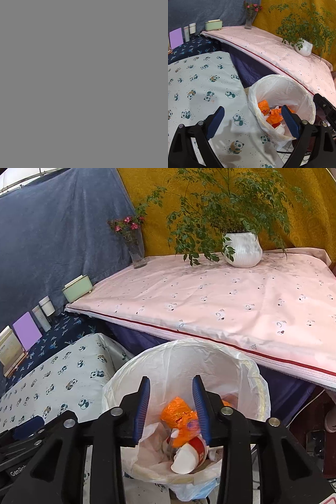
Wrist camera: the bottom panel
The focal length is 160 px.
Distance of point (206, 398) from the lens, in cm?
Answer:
8.8
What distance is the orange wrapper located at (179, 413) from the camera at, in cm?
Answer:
36.4
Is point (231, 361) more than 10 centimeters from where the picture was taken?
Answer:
yes
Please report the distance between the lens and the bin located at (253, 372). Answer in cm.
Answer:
20.5
